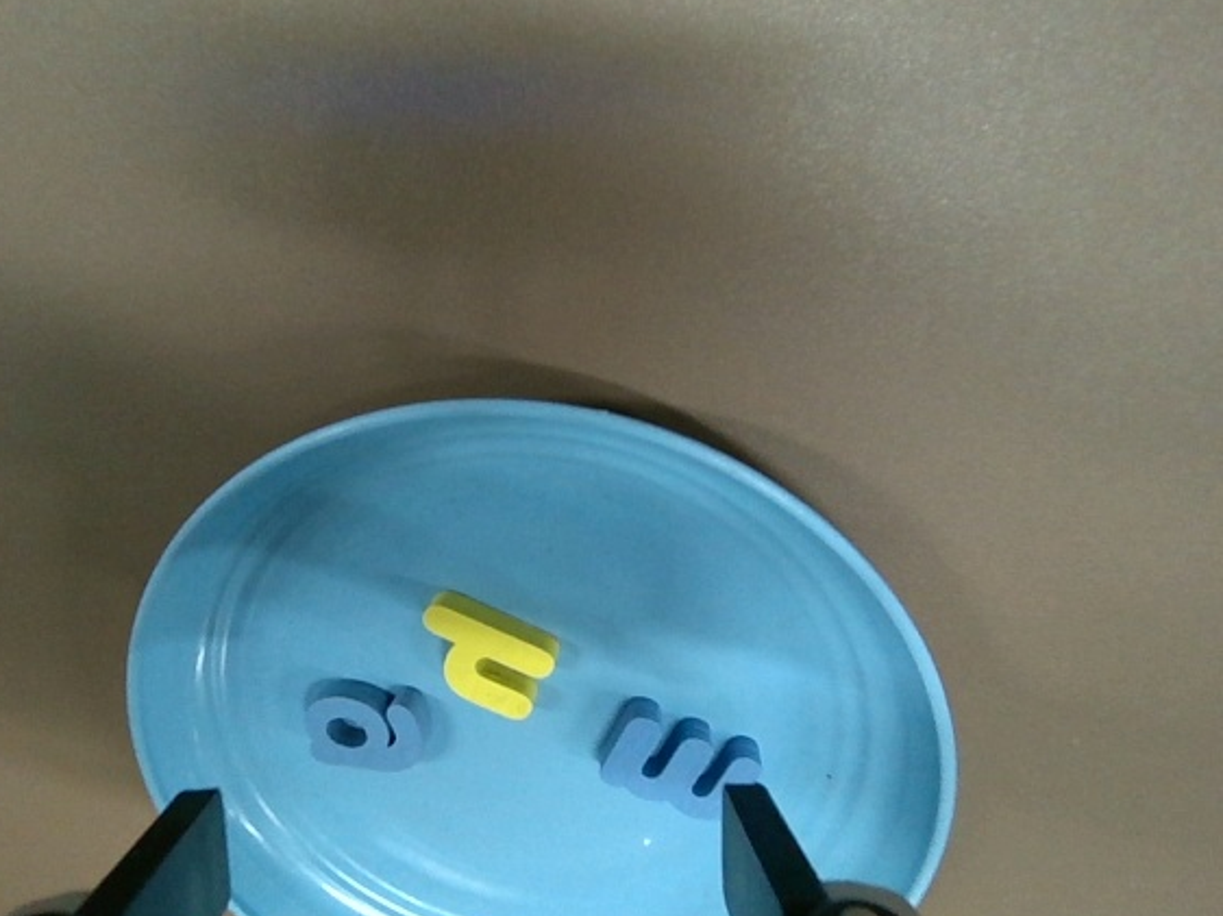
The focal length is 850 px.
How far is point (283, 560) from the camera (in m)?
0.204
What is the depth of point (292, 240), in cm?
18.0
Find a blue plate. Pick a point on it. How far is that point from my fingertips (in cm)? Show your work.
Where the fingertips would meet: pixel (475, 797), depth: about 16.4 cm
Blue plate: pixel (475, 877), depth: about 24.2 cm
Forward = object depth - fingertip depth = 24.2 - 16.4 = 7.8 cm
Right of the fingertips: about -0.5 cm
Down from the fingertips: about 5.2 cm
Distance = sqrt(forward^2 + right^2 + down^2) = sqrt(7.8^2 + (-0.5)^2 + 5.2^2) = 9.4 cm
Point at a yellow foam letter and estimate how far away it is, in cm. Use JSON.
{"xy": [499, 655], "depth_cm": 20.1}
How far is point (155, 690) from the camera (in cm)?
21.0
